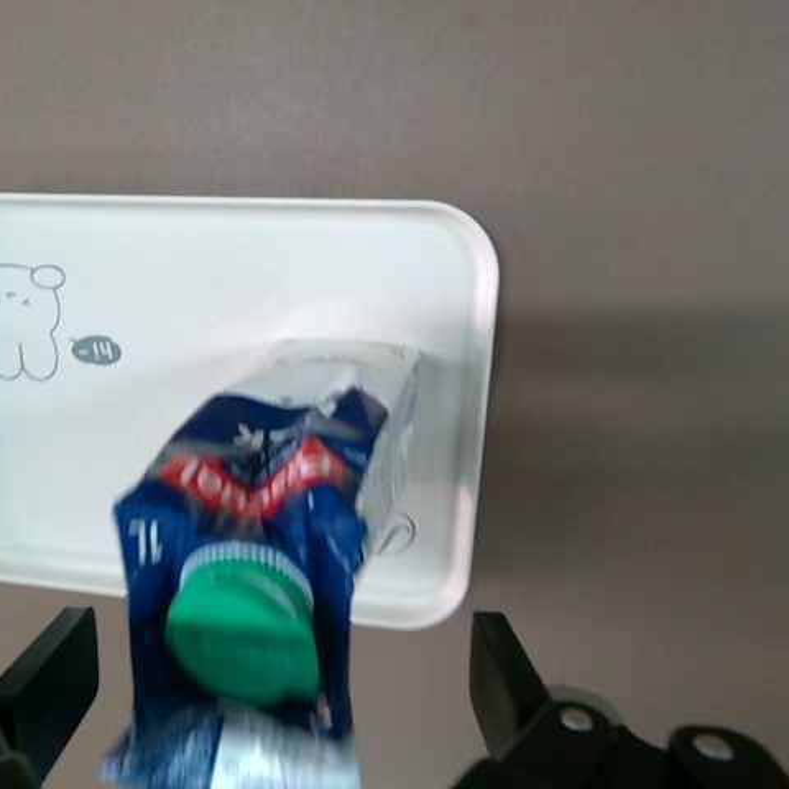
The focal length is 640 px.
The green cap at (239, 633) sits 3.4 centimeters from the gripper's fingertips.
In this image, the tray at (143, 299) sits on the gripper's left.
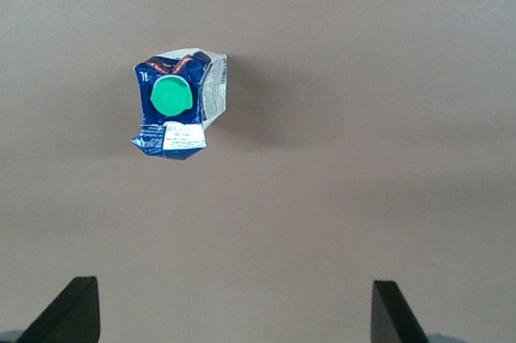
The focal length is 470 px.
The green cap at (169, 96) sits 24.4 centimeters from the gripper's fingertips.
